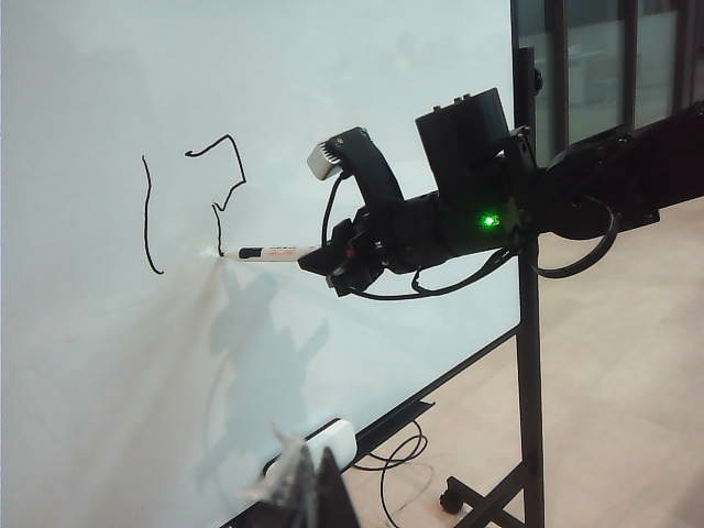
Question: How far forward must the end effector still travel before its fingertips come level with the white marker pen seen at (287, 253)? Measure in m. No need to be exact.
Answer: About 0.39 m, forward only.

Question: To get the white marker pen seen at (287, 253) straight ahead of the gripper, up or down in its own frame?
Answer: In the end effector's frame, the vertical direction toward the white marker pen seen at (287, 253) is down.

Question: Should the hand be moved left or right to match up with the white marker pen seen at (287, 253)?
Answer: For the white marker pen seen at (287, 253), it's left.

